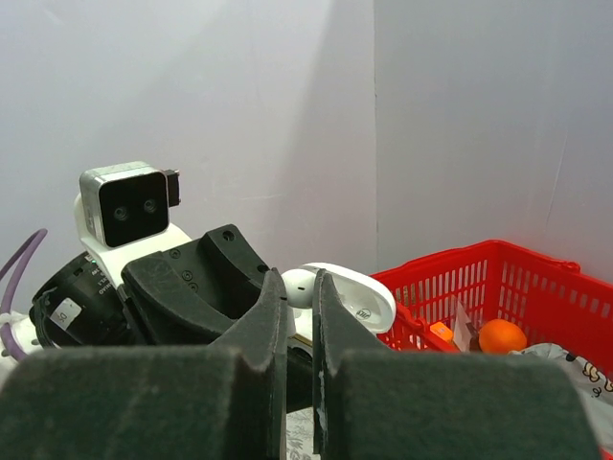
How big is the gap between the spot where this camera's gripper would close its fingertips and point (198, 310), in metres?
0.064

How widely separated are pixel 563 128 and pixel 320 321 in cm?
65.4

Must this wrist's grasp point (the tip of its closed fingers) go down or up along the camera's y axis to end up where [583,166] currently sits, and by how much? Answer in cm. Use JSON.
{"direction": "up", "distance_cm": 12.3}

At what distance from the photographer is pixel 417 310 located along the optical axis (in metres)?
0.666

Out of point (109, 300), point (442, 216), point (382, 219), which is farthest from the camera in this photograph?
point (382, 219)

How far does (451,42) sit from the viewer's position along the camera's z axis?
0.697 metres

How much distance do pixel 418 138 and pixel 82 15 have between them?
0.651 meters

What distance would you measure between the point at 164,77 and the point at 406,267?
1.754 feet

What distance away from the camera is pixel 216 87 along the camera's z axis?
0.704 metres

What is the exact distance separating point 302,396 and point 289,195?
0.689 metres

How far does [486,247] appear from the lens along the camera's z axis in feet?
2.294

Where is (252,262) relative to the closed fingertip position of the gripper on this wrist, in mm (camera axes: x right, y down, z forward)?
(-31, -3, 74)

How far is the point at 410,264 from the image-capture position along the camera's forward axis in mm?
645

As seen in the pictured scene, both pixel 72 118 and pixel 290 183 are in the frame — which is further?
pixel 290 183

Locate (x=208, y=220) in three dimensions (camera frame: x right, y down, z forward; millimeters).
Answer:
(-201, -27, 768)

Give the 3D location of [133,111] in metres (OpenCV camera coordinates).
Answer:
(-0.300, -0.212, 0.647)

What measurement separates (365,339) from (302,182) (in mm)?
781

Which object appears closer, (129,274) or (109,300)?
(129,274)

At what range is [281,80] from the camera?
76.0 cm

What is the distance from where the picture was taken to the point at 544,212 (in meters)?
0.637

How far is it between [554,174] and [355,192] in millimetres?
433

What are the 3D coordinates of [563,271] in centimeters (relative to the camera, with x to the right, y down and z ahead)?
(41.7, 6.1, 60.4)

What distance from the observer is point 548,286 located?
24.79 inches

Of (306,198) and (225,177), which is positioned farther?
(306,198)

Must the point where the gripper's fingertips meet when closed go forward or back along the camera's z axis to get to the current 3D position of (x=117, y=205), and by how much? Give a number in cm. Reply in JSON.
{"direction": "forward", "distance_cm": 5.7}

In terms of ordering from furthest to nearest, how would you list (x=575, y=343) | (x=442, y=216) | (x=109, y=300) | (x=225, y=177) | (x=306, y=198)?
(x=306, y=198) > (x=442, y=216) > (x=225, y=177) > (x=575, y=343) > (x=109, y=300)

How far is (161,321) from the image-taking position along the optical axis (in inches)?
7.30
